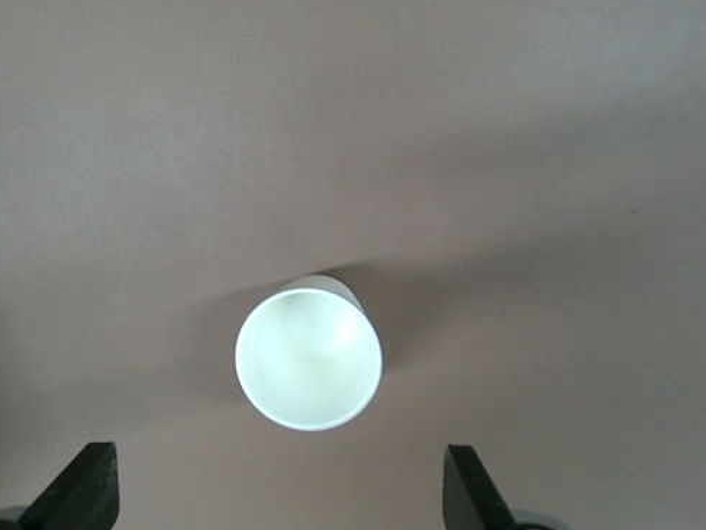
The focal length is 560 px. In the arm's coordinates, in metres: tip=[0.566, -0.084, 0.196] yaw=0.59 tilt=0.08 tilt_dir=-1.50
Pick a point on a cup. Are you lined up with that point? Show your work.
Cup: pixel (308, 360)
Where the gripper would land: (311, 314)
Offset right in the picture: about -0.002 m
Offset up in the picture: about -0.028 m
Picture right, in the arm's axes = (cos(yaw), sin(yaw)) = (cos(0.59), sin(0.59)) = (0.831, 0.556)
Picture up, in the arm's axes = (-sin(yaw), cos(yaw)) = (-0.556, 0.831)
Move = offset right * picture right + offset up * picture up = -0.002 * (0.831, 0.556) + (-0.028) * (-0.556, 0.831) = (0.014, -0.024) m
New position = tip + move = (0.566, -0.084) + (0.014, -0.024) = (0.580, -0.108) m
Length of the move = sqrt(0.014^2 + (-0.024)^2) = 0.028 m
Lined up (within 0.02 m)? 0.028 >= 0.02, so no
